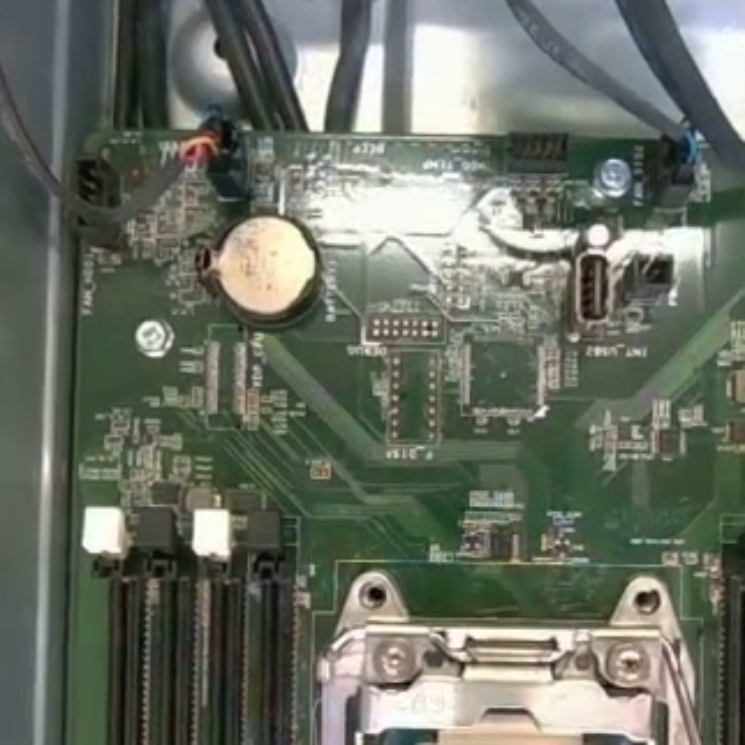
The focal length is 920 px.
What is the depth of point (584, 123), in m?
0.204
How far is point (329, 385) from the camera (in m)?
0.189
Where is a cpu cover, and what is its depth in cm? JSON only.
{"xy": [496, 667], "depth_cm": 18.2}
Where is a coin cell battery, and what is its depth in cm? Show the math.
Position in the image: (269, 267)
Endpoints: (226, 224), (310, 314)
Size in pixels = √((310 − 226)² + (314 − 224)²) = 123 px
Actual size ≈ 2.4 cm
Distance = focal length × actual size / size in pixels = 920 × 2.4 / 123 = 18.0 cm
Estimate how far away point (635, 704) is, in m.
0.182
